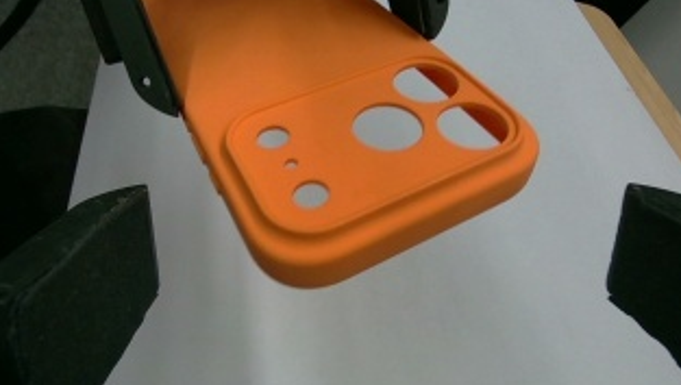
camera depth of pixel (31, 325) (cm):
5.8
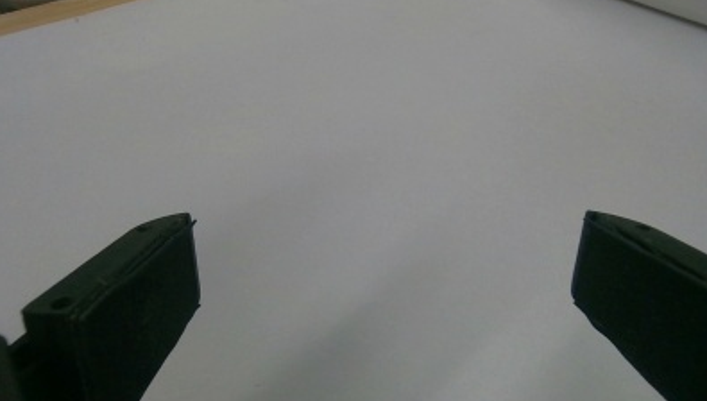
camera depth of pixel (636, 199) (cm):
20.2
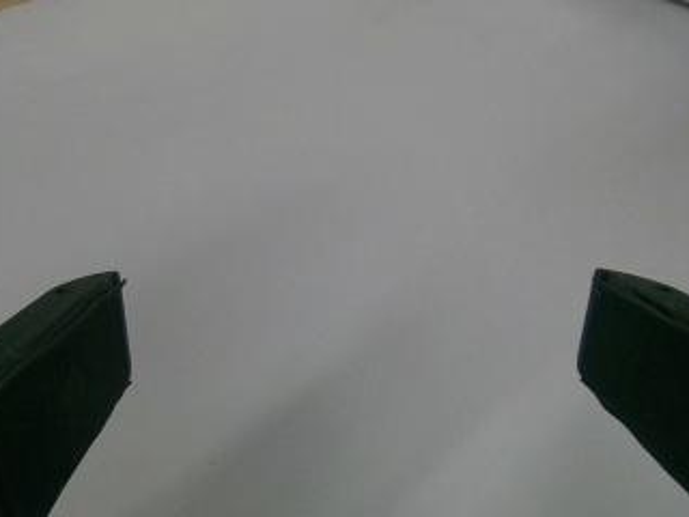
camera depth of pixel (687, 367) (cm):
7.1
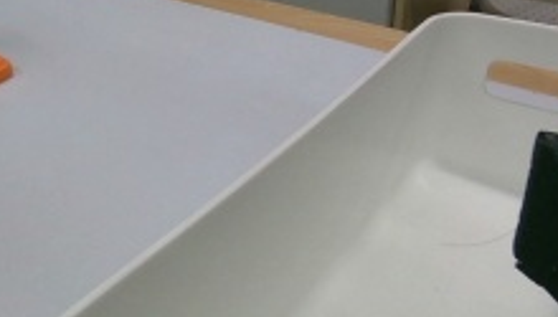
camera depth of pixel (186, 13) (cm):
55.7
